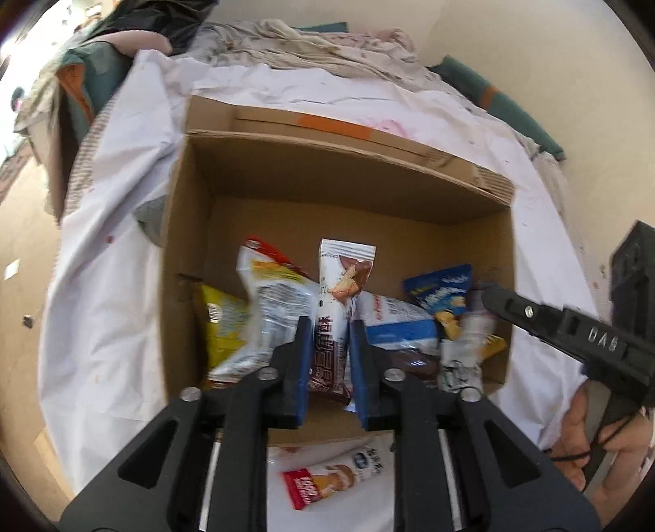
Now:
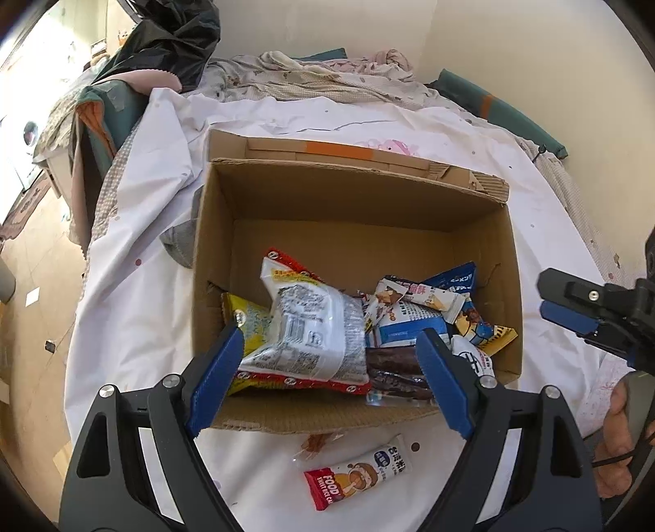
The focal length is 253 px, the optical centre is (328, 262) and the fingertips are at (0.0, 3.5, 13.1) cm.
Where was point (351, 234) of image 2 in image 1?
[340, 221]
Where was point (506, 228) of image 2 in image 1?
[507, 232]
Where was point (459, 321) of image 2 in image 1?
[449, 325]
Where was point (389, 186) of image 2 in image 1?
[388, 175]
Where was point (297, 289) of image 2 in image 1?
[278, 288]
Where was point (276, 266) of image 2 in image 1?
[256, 256]
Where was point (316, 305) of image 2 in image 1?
[299, 308]
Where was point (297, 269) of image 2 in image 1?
[279, 260]
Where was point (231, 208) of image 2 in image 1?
[209, 184]
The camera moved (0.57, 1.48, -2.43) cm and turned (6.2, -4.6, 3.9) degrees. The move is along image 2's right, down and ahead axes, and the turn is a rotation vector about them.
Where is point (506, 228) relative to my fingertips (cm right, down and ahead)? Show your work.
Match in image 1: (507, 232)
Lens distortion: large, but it has little effect on this depth
With the camera's turn undone = (507, 232) rotated by (-6.2, 4.6, -3.9) degrees = (536, 245)
Disparity in x = 536 − 506 = 30 px
Pixels from centre = 536 − 328 = 208 px
Depth = (focal length × move right − pixels from centre × move ahead) ÷ disparity = (253 × 0.57 − 208 × (-2.43)) ÷ 30 = (144.21 − (-505.44)) ÷ 30 = 649.65 ÷ 30 = 21.7 cm
Right of the camera ≈ 18.7 cm
Down from the camera ≈ -3.5 cm
From the fingertips = (right, down, depth) − fingertips = (18.7, -3.5, 21.7) − (0.0, 3.5, 13.1) = (18.7, -7.0, 8.6) cm
Would the fingertips close on that exact spot? no
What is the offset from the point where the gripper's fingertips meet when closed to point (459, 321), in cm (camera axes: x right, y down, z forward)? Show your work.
Match in image 1: (449, 325)
Lens distortion: large, but it has little effect on this depth
With the camera's turn undone = (449, 325) rotated by (-6.2, 4.6, -3.9) degrees = (485, 349)
Disparity in y = 349 − 321 = 28 px
Pixels from centre = 349 − 262 = 87 px
Depth = (focal length × move down − pixels from centre × move ahead) ÷ disparity = (253 × 1.48 − 87 × (-2.43)) ÷ 28 = (374.44 − (-211.41)) ÷ 28 = 585.85 ÷ 28 = 20.9 cm
Right of the camera ≈ 12.2 cm
Down from the camera ≈ 5.5 cm
From the fingertips = (right, down, depth) − fingertips = (12.2, 5.5, 20.9) − (0.0, 3.5, 13.1) = (12.2, 2.0, 7.8) cm
Would the fingertips close on that exact spot? no
